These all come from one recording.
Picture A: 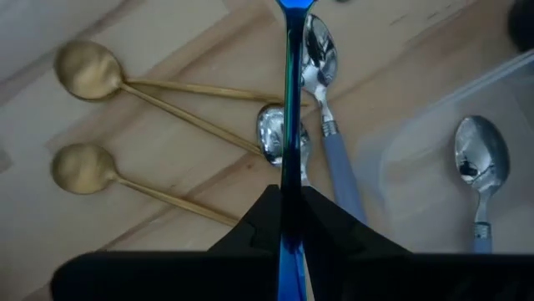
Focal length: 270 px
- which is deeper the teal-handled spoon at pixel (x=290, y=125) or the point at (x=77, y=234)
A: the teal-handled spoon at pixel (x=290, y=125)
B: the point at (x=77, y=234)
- B: the point at (x=77, y=234)
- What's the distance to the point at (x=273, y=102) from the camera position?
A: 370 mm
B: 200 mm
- B: 200 mm
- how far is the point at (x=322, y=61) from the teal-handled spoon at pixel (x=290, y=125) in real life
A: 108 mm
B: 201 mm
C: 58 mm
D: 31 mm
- A: 108 mm
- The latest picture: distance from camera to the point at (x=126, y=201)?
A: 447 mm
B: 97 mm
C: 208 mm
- C: 208 mm
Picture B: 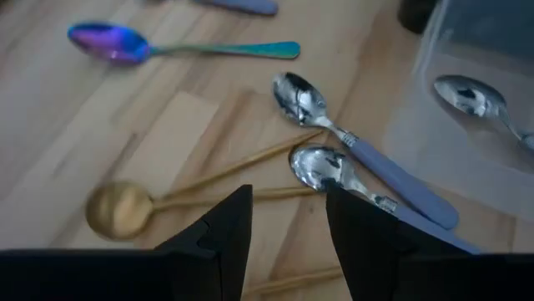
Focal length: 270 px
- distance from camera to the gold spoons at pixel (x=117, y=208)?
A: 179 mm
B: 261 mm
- A: 179 mm
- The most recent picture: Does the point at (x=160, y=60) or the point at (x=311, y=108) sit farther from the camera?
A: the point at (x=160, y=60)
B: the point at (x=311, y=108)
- A: the point at (x=160, y=60)
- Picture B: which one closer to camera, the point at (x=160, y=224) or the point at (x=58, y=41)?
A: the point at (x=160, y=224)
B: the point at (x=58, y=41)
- A: the point at (x=160, y=224)
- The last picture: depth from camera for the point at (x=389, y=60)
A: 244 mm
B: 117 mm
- A: 244 mm
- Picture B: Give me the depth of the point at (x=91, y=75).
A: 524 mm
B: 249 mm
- B: 249 mm
